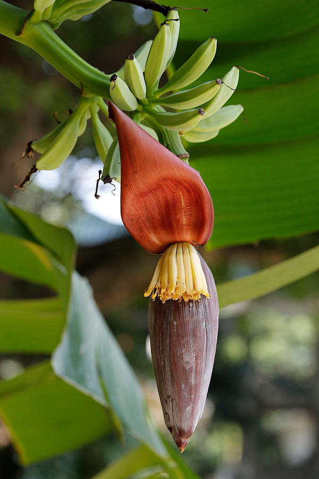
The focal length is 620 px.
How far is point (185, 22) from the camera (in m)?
0.97
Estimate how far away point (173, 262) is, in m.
0.62
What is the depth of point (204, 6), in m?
0.94
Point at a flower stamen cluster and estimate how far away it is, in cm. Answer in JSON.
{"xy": [178, 275], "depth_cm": 61.0}
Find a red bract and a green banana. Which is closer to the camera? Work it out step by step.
Red bract: pixel (159, 191), depth ≈ 58.5 cm
Green banana: pixel (158, 57), depth ≈ 66.0 cm
Comparison: 58.5 < 66.0
Closer to the camera: red bract
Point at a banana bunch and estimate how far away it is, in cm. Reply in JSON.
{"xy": [143, 94], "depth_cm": 64.4}
